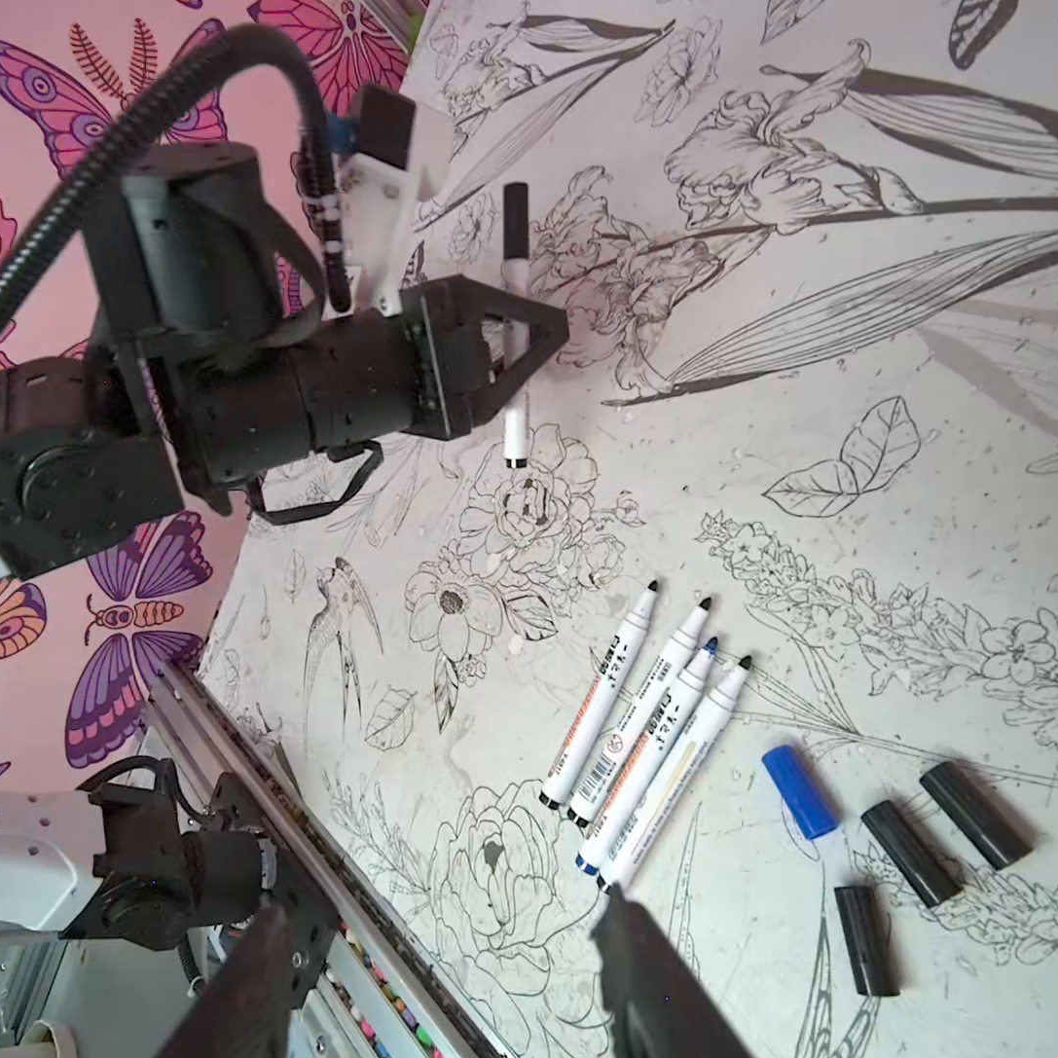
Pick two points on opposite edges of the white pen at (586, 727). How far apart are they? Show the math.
Actual span ≈ 12.4 cm
Opposite edges: (549, 807), (656, 582)
Apparent span = √((656 − 549)² + (807 − 582)²) = 249 px
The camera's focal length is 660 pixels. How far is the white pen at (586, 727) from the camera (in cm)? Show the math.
Depth = focal length × actual span / apparent span = 660 × 12.4 / 249 = 32.9 cm
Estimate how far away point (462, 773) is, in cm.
41.0
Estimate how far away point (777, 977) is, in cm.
26.9
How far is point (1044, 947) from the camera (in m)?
0.218
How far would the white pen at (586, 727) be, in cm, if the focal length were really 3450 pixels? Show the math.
Depth = focal length × actual span / apparent span = 3450 × 12.4 / 249 = 171.8 cm
